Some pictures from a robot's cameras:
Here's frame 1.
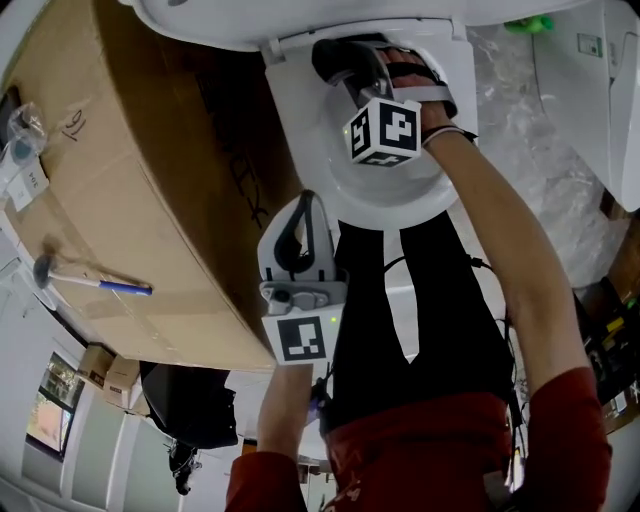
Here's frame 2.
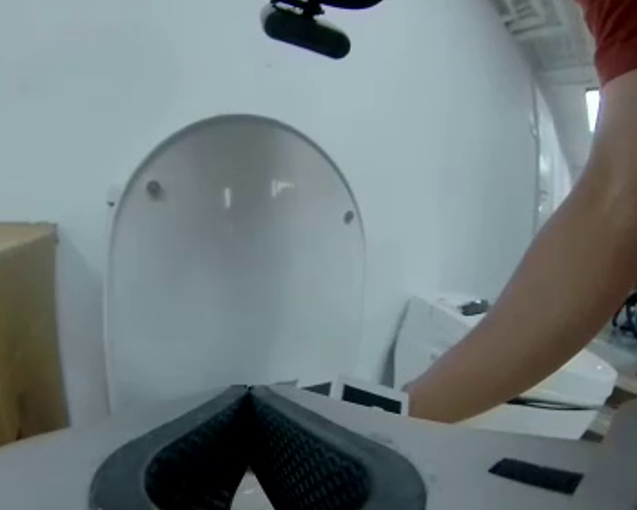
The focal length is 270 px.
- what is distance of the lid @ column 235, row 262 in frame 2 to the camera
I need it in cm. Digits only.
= 30.7
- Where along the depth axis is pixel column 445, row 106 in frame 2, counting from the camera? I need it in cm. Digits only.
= 104.5
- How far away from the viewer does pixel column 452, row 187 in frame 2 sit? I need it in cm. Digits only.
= 112.4
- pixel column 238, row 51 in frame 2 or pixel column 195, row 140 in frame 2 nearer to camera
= pixel column 195, row 140 in frame 2
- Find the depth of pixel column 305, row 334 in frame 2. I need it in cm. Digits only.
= 37.8
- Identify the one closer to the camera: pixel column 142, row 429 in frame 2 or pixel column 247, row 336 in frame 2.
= pixel column 142, row 429 in frame 2
